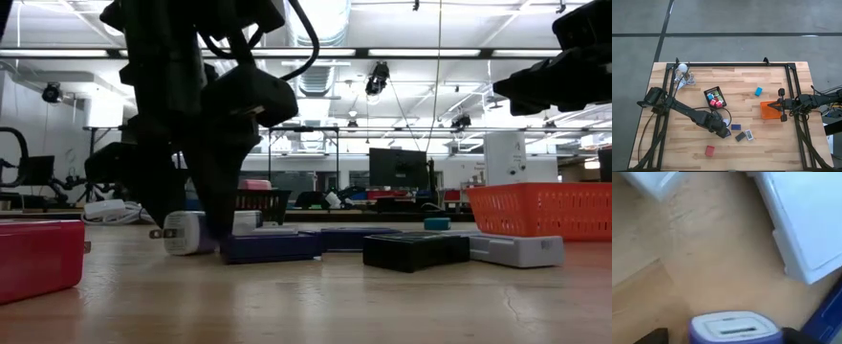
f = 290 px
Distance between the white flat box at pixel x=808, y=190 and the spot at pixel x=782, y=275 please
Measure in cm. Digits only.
3.5
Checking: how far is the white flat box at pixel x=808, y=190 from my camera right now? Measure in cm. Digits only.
9.5
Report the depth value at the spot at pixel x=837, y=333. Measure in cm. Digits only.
11.2
